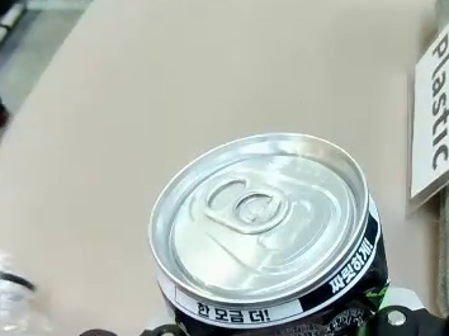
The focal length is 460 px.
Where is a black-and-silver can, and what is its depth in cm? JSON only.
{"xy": [268, 245], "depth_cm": 10.7}
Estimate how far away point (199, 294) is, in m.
0.101
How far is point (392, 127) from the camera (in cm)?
30.7
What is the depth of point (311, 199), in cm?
11.4
